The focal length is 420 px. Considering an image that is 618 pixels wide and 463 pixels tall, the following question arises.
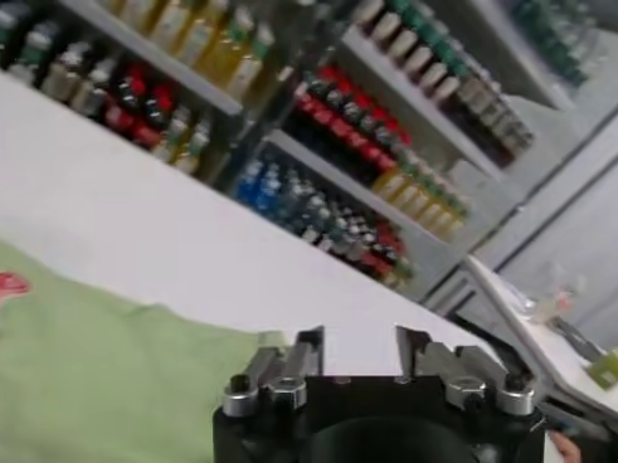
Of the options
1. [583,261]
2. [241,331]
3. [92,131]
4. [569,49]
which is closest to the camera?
[241,331]

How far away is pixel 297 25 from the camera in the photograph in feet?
3.763

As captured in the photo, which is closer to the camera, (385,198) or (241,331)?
(241,331)

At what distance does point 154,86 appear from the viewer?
120.2cm

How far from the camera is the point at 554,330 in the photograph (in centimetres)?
141.0

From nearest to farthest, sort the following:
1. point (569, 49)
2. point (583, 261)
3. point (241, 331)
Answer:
point (241, 331) → point (569, 49) → point (583, 261)

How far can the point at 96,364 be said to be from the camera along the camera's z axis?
11.05 inches

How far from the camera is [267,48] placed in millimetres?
1155

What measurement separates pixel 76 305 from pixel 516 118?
151.9cm

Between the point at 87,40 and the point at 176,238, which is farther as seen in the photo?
the point at 87,40

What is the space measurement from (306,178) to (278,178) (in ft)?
0.427

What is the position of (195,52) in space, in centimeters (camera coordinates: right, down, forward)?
(-29.3, -46.7, 111.1)

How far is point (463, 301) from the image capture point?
8.932 feet

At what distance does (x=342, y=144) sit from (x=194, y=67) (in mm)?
491

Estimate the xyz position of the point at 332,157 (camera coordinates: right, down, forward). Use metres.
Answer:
(0.082, -0.242, 1.375)

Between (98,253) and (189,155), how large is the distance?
955 mm

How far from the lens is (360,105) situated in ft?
4.271

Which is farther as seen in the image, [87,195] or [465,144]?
[465,144]

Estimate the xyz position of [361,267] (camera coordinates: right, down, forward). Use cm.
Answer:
(21.0, 14.1, 161.6)

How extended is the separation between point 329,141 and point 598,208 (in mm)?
2231

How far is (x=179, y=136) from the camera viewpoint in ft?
4.001

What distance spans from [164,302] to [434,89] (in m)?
1.236

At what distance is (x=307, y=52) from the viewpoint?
106.5 centimetres
